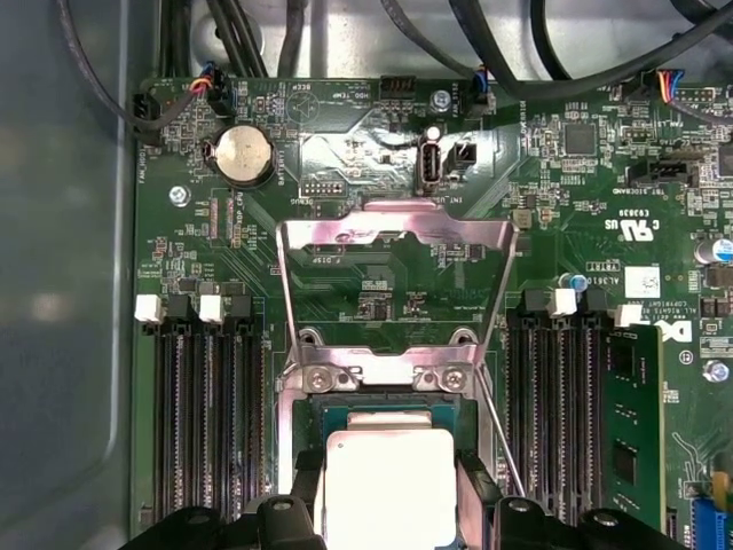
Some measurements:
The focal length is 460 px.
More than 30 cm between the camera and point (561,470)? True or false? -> False
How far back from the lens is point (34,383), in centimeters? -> 11.6 cm
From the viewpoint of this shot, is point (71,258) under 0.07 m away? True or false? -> False
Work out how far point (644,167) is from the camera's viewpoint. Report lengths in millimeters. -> 160 mm
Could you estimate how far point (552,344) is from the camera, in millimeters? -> 160 mm
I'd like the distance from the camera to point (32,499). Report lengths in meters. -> 0.115 m
